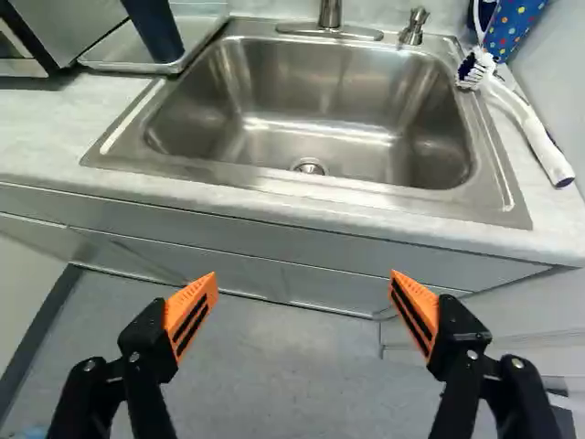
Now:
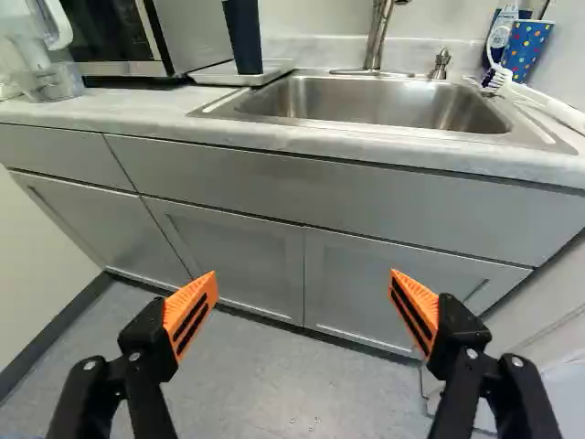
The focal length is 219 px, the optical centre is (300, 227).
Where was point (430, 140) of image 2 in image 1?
[374, 211]
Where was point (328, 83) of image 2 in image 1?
[276, 46]
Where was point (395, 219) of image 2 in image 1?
[343, 261]
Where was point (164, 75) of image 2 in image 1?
[45, 75]
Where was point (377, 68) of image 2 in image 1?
[337, 26]
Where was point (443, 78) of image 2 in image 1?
[418, 43]
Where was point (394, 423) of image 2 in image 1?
[354, 367]
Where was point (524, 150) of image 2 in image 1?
[471, 225]
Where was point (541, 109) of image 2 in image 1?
[516, 121]
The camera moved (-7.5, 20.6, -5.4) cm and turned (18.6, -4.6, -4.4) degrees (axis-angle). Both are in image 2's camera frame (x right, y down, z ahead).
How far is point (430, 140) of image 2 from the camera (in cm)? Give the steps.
Same point in image 1: (374, 211)
Lens distortion: small
Without the rotation = (374, 211) rotated by (-18.6, 4.6, 4.4) degrees = (396, 291)
Parallax in y = 291 − 140 = 151 px
Pixels from centre = 291 − 227 = 64 px
Depth = (focal length × move down − pixels from centre × move ahead) / parallax = (219 × 20.6 − 64 × (-5.4)) / 151 = (4511.4 − (-345.6)) / 151 = 4857 / 151 = 32.2 cm
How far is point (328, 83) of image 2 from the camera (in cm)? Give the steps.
Same point in image 1: (276, 46)
Lens distortion: small
Without the rotation = (276, 46) rotated by (-18.6, 4.6, 4.4) degrees = (305, 143)
Parallax in y = 143 − 83 = 60 px
Pixels from centre = 143 − 227 = -84 px
Depth = (focal length × move down − pixels from centre × move ahead) / parallax = (219 × 20.6 − (-84) × (-5.4)) / 60 = (4511.4 − 453.6) / 60 = 4057.8 / 60 = 67.6 cm
